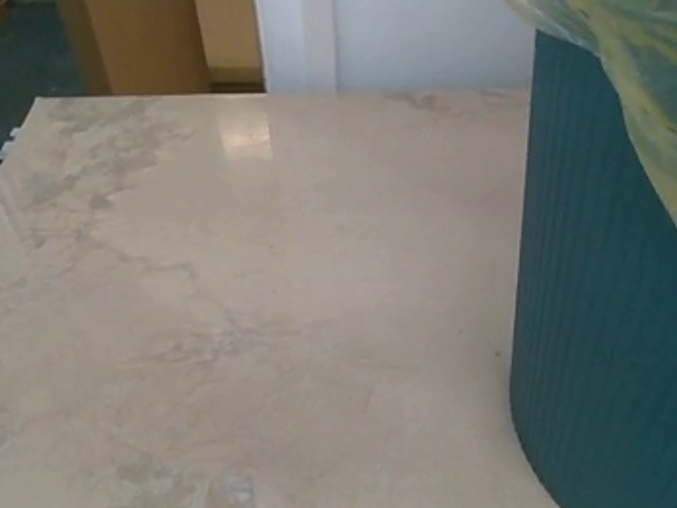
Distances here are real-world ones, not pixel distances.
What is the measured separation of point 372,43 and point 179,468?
376mm

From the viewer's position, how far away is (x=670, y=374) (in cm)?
25.3

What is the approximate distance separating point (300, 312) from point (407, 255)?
0.08 m

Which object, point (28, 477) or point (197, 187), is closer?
point (28, 477)

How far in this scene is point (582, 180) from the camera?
0.826 ft

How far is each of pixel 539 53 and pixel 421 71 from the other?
0.37 metres

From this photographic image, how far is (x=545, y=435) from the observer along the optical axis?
35.4cm

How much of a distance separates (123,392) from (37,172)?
0.22 m

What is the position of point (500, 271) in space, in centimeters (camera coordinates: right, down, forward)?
(10.1, 1.1, 47.6)

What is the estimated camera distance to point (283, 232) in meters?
0.51

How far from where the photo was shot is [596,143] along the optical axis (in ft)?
0.77

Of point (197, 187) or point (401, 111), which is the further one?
point (401, 111)

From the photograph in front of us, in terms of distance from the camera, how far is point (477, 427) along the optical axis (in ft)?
1.31

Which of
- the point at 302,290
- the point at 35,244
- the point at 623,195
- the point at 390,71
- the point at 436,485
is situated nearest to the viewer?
the point at 623,195

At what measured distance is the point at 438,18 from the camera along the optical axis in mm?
596

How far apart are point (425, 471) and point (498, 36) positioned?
36.8cm

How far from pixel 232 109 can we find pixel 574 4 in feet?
1.52

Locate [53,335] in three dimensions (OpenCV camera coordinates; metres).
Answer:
(-0.172, 0.049, 0.455)

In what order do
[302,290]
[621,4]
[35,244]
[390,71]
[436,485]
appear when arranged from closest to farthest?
[621,4]
[436,485]
[302,290]
[35,244]
[390,71]

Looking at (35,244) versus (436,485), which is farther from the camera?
(35,244)

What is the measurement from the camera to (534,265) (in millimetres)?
320

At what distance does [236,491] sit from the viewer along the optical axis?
1.251 feet

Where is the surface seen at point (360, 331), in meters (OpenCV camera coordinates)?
(0.013, 0.046, 0.447)
